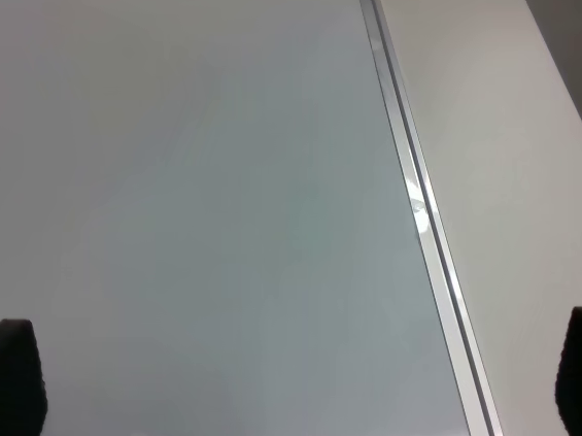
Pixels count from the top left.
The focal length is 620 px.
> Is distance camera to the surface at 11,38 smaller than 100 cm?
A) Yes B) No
A
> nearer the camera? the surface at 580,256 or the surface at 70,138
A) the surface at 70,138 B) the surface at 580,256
B
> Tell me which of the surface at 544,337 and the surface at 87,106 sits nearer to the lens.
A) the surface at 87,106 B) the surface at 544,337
B
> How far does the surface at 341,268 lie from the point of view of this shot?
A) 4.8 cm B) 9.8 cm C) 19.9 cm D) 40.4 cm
D
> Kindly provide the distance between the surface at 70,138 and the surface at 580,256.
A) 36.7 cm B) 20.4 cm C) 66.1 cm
A
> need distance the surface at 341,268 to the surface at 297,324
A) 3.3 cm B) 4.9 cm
B
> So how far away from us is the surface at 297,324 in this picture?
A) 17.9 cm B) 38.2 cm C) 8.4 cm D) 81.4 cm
B
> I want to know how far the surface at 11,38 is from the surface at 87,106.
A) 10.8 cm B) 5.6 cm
A
